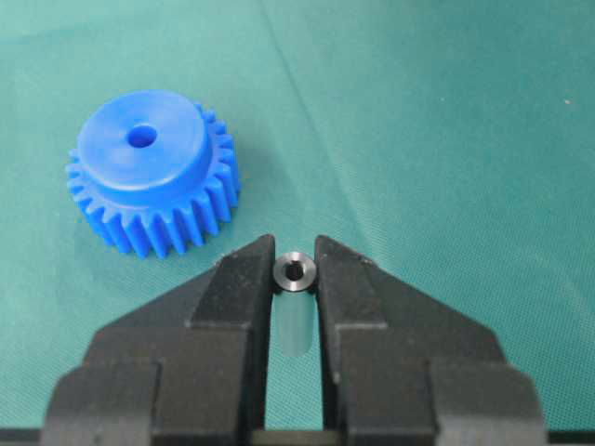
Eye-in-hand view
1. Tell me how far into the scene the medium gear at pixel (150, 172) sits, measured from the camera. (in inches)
I'd estimate 10.1 inches.
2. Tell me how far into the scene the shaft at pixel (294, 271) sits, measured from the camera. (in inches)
I'd estimate 5.7 inches.
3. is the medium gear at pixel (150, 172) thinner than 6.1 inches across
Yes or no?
Yes
